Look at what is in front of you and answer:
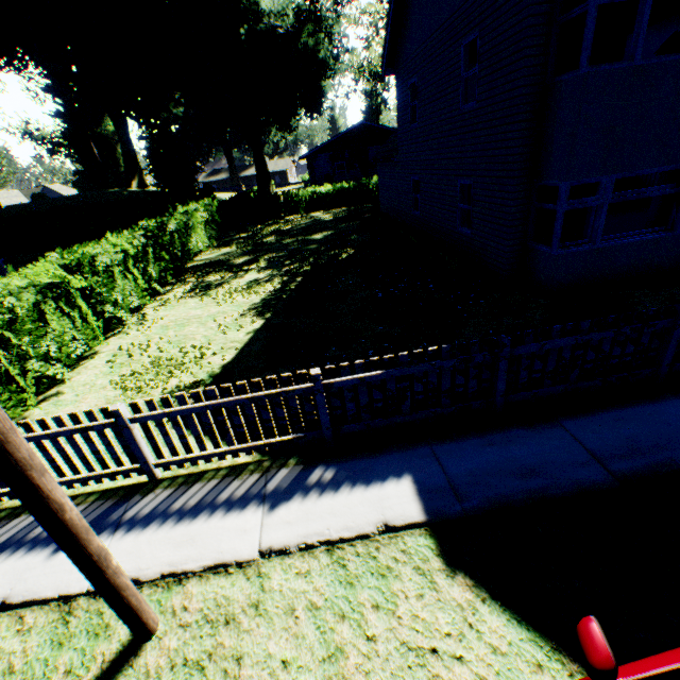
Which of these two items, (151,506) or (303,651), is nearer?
(303,651)

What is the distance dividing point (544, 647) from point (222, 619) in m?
2.68

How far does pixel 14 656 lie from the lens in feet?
9.98

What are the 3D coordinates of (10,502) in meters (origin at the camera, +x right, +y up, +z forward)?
(-4.65, -2.29, 4.80)

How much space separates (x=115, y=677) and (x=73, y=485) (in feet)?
9.12

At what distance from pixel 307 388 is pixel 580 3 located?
900 centimetres

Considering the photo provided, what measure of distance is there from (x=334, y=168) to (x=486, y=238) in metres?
28.0

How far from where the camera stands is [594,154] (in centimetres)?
718

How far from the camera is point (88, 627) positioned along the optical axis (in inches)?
125

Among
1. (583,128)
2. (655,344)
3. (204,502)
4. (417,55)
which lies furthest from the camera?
(417,55)

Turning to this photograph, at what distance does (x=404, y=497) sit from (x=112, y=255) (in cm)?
1042

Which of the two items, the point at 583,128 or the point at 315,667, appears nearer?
the point at 315,667

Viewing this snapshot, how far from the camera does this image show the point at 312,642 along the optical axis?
2846 mm

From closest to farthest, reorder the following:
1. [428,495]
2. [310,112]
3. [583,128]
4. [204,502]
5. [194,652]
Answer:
[194,652]
[428,495]
[204,502]
[583,128]
[310,112]

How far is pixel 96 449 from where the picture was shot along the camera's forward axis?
14.8 feet

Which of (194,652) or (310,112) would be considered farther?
(310,112)

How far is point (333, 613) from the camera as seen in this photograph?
9.86 feet

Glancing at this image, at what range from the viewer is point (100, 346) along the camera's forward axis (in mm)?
9336

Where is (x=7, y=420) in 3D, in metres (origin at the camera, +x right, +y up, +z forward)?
(-1.98, -0.48, 2.03)

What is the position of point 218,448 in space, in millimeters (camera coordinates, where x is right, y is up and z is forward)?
(-1702, -1524, 4758)

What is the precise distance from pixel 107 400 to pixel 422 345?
6.50m

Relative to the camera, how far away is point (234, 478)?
4508mm

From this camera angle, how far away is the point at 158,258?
44.7 feet
